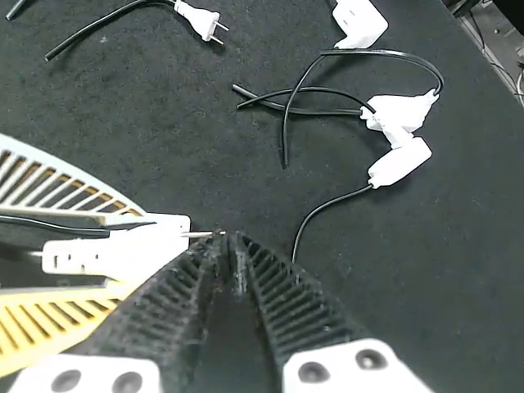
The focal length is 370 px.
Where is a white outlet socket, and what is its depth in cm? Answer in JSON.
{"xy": [360, 20], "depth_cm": 35.6}
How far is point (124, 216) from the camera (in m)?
0.125
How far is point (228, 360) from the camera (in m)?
0.285
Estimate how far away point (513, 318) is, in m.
0.359
